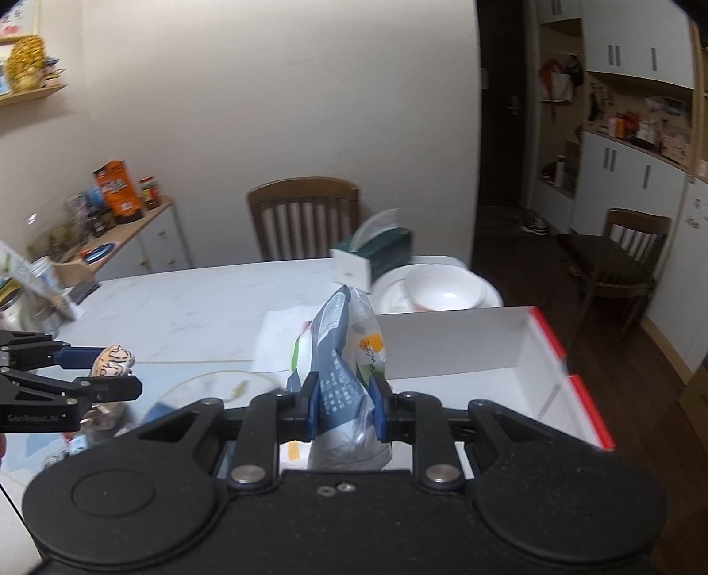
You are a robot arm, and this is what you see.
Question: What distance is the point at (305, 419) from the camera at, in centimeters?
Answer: approx. 9.4 centimeters

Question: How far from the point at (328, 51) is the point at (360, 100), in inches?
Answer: approx. 9.0 inches

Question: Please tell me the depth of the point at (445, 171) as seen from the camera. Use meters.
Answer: approx. 1.210 meters

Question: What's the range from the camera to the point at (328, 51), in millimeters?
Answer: approx. 930 millimeters

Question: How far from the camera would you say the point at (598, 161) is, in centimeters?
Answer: approx. 159.7 centimeters

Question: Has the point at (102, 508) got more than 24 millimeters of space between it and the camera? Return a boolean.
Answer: true

